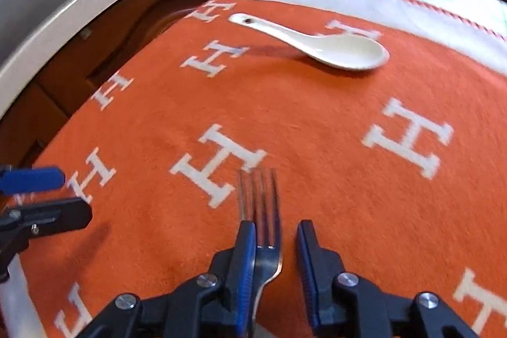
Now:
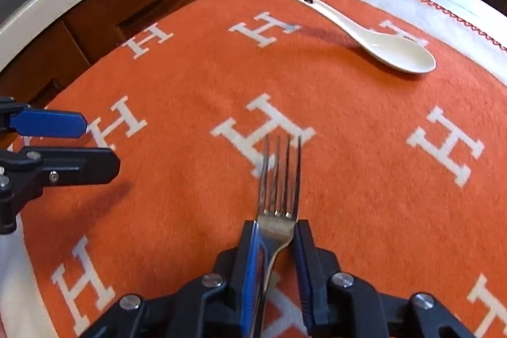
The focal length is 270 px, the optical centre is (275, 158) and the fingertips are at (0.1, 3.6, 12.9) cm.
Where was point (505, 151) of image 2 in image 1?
[479, 128]
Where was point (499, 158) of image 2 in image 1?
[473, 137]
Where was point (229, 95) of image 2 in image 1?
[184, 131]
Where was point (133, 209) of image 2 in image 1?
[113, 253]
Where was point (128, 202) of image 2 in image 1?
[107, 247]
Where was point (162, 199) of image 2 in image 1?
[134, 241]
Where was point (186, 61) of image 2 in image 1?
[146, 104]
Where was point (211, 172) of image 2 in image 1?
[173, 209]
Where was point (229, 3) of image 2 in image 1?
[181, 38]
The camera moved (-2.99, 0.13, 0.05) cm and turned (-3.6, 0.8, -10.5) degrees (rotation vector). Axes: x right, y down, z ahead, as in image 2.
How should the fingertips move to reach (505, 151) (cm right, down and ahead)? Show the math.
Same point in image 1: (479, 128)
Lens distortion: too large to triangulate
Depth by eye ≈ 13.8 cm
Right of the camera ≈ 16.2 cm
Down from the camera ≈ -0.5 cm
Offset = (right, down, depth) - fingertips = (16.2, -0.5, 13.8) - (0.1, 3.6, 12.9) = (16.1, -4.1, 0.9) cm
Between the fingers? no
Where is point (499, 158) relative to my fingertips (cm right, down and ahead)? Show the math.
Same point in image 1: (473, 137)
Lens distortion: too large to triangulate
Depth by eye ≈ 13.6 cm
Right of the camera ≈ 15.3 cm
Down from the camera ≈ 0.0 cm
Offset = (right, down, depth) - fingertips = (15.3, 0.0, 13.6) - (0.1, 3.6, 12.9) = (15.2, -3.6, 0.7) cm
Between the fingers? no
